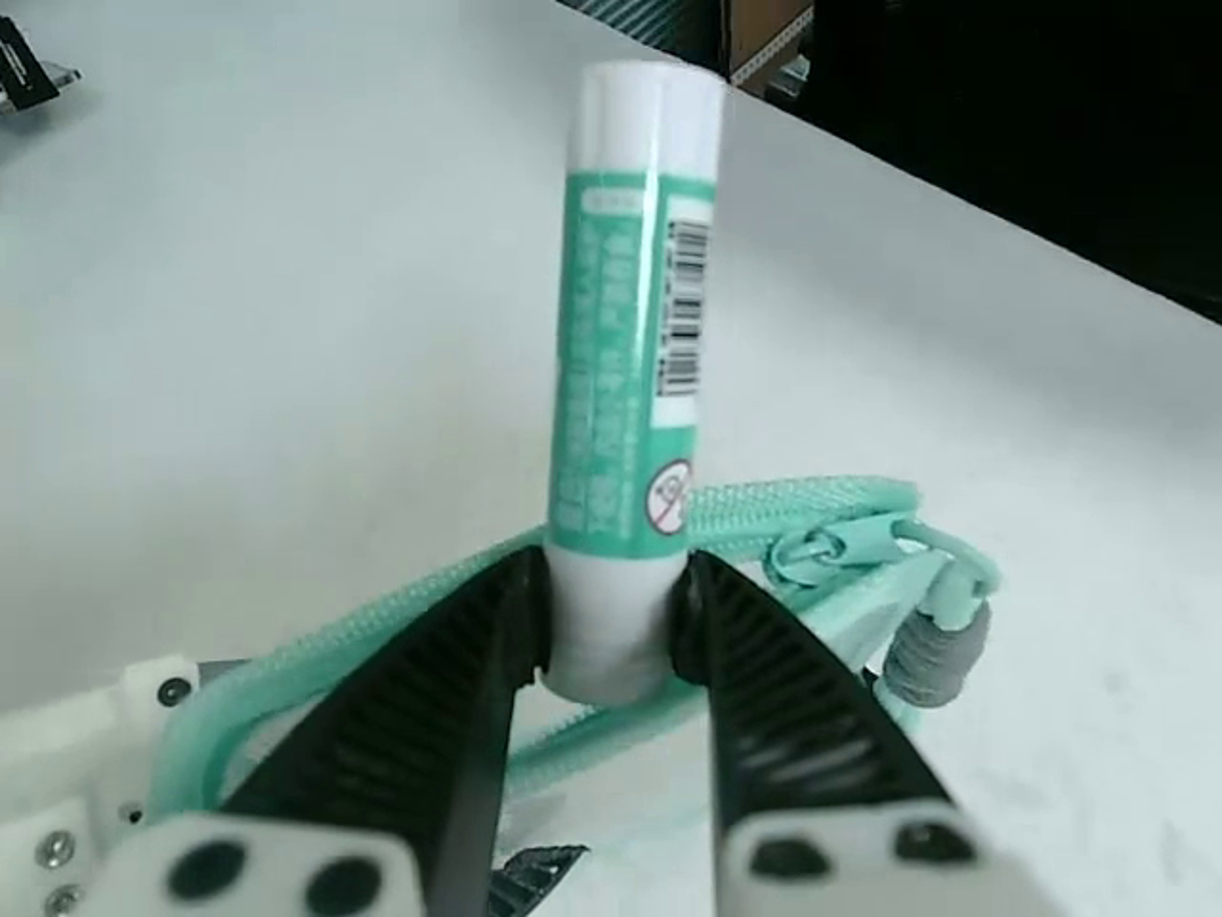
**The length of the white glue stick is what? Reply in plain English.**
Best guess, 0.093 m.

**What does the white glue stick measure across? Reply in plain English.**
Around 0.020 m, I'd say.

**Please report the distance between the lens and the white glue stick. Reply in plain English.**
Depth: 0.115 m.

